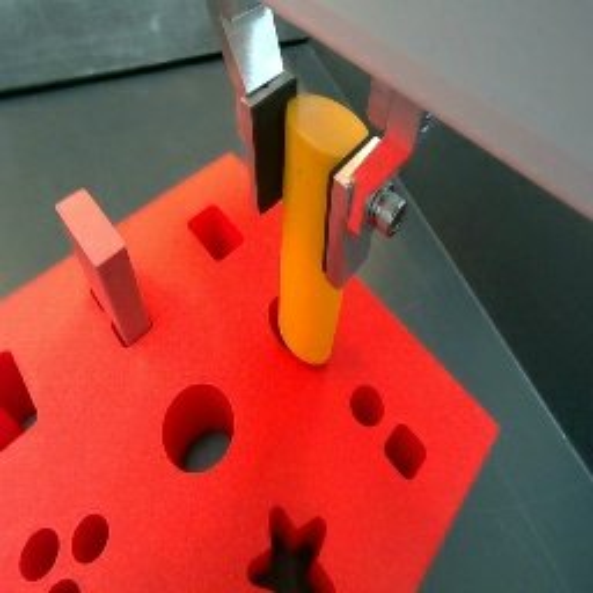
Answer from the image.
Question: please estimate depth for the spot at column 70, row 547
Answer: It's about 0.154 m away.

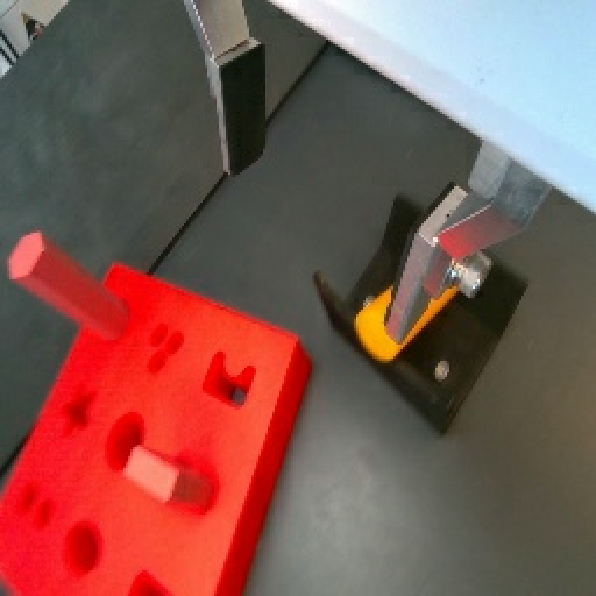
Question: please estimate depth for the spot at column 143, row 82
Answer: It's about 0.411 m away.

